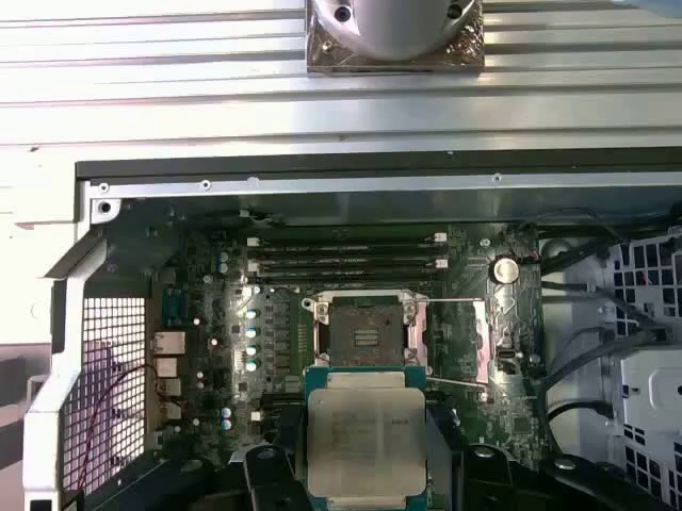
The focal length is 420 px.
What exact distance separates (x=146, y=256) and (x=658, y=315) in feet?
1.160

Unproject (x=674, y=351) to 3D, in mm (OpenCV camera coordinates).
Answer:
(205, 56, 255)

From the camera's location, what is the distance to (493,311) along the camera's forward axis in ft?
1.116

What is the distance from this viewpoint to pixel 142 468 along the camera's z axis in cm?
28.6

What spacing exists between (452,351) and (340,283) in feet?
0.345

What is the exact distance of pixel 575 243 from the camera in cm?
35.9

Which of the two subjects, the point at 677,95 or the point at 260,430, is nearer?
the point at 260,430

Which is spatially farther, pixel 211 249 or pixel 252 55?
pixel 252 55

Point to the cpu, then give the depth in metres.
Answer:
[367,435], 0.152 metres

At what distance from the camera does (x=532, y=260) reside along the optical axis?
338 millimetres

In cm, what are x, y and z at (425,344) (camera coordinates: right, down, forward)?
(6.9, 6.7, 33.5)

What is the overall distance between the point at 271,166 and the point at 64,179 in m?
0.101

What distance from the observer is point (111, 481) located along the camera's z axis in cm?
25.8

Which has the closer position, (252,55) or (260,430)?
(260,430)

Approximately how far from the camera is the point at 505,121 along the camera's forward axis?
37.5 cm

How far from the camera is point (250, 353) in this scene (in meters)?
0.334

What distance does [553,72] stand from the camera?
37.8 cm

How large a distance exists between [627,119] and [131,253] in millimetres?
413
